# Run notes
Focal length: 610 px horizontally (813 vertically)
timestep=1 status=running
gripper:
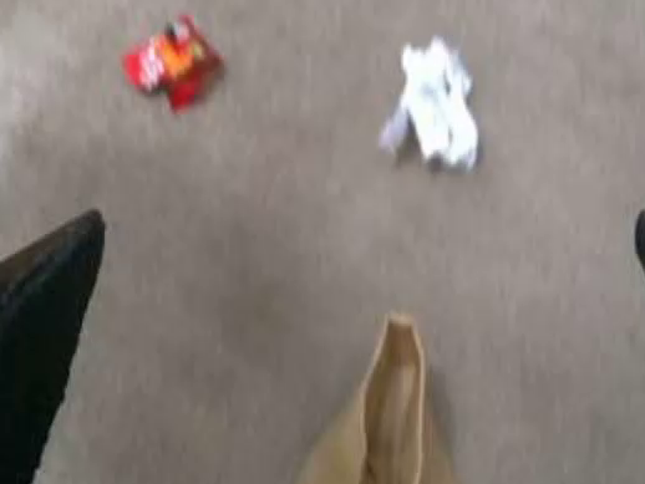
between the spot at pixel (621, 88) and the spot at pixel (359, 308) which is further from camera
The spot at pixel (621, 88)

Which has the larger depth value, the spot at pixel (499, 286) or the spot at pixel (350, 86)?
The spot at pixel (350, 86)

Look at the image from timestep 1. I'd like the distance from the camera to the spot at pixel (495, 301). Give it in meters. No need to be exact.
Around 0.39 m

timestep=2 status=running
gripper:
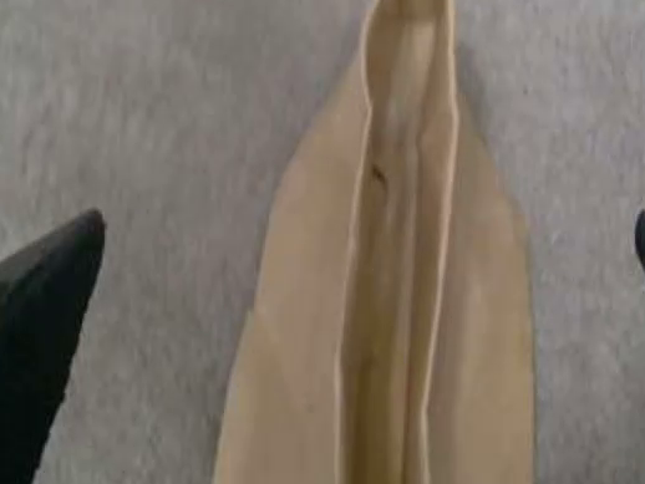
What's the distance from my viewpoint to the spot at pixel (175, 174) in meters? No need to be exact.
Around 0.24 m

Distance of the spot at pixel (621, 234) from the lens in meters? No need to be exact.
Around 0.22 m

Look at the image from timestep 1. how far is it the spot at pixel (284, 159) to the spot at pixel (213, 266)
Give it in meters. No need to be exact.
Around 0.09 m

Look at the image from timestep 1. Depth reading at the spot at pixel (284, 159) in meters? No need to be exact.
Around 0.45 m

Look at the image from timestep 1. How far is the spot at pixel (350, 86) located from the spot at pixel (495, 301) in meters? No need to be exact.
Around 0.18 m

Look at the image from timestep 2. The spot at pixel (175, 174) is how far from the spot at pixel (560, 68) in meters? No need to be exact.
Around 0.16 m

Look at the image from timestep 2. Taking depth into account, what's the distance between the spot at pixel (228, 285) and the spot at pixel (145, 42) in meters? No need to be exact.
Around 0.09 m

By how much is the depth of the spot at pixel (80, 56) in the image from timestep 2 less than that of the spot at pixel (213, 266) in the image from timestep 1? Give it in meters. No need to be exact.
0.15 m

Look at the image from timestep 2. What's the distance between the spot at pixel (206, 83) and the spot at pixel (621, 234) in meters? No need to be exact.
Around 0.17 m

